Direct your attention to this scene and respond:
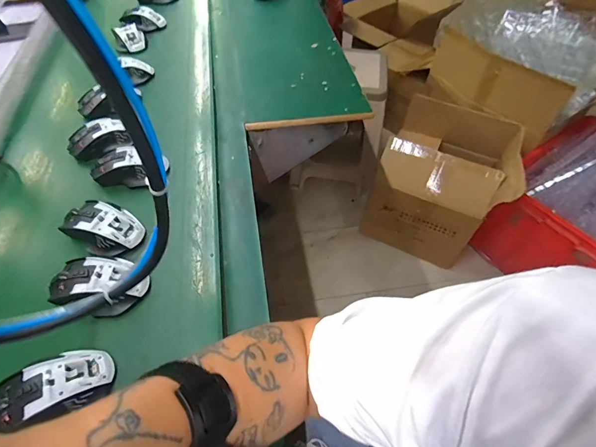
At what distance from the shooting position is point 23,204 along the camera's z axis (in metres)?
0.650

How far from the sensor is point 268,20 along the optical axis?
0.903 m

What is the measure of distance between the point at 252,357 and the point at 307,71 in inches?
26.14

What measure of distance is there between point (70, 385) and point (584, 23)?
178.6 cm

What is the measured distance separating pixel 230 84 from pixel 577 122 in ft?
4.240

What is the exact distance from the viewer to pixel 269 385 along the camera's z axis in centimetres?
24.3

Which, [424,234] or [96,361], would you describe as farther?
[424,234]

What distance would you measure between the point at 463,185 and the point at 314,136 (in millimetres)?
638

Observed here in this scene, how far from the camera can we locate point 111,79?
0.470ft

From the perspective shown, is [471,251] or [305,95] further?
[471,251]

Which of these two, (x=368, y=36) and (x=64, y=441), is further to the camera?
(x=368, y=36)

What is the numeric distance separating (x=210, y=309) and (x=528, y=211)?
106.1 centimetres

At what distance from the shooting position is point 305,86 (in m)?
0.727

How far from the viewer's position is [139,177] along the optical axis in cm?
54.4

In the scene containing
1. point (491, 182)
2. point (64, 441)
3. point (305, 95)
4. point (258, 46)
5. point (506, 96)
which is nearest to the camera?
point (64, 441)

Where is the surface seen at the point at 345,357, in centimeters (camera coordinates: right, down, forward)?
(3.5, 10.2, 26.8)

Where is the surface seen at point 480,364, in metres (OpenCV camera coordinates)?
(0.090, 0.070, 0.176)

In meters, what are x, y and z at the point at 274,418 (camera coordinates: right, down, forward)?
(-0.017, 0.136, 0.245)

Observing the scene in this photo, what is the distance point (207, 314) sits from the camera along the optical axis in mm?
478

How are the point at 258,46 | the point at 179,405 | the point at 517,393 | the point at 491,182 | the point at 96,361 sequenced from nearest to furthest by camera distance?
the point at 517,393 < the point at 179,405 < the point at 96,361 < the point at 258,46 < the point at 491,182

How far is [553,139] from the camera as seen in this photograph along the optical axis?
1.282 metres

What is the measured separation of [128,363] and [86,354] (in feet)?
0.149

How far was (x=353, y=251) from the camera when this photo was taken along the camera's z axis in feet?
4.444
